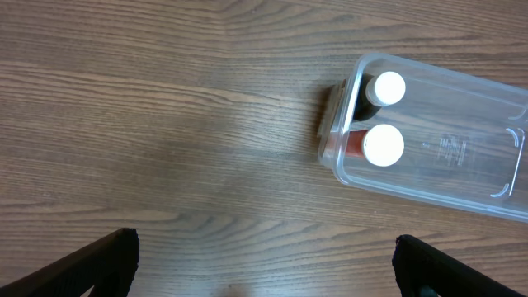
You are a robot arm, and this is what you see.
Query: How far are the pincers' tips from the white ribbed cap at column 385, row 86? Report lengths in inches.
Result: 7.9 inches
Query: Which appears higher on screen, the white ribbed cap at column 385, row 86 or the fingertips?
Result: the white ribbed cap at column 385, row 86
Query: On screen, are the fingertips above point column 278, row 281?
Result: yes
